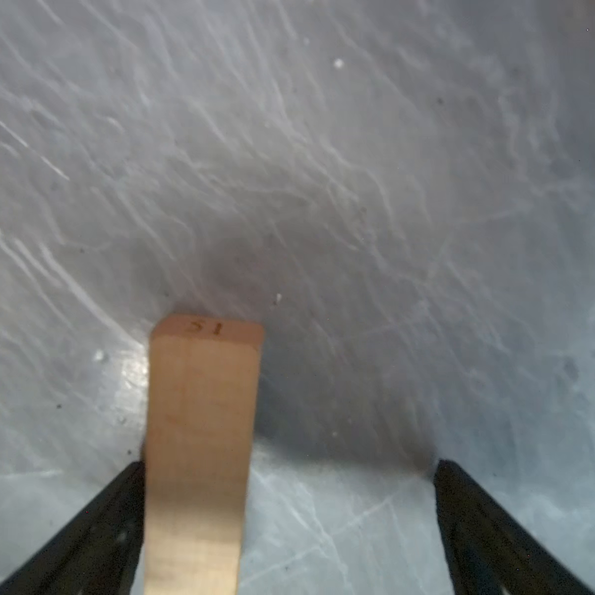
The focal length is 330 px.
The straight-line distance between the gripper tips and the short bar near 198,452 is 3 cm.
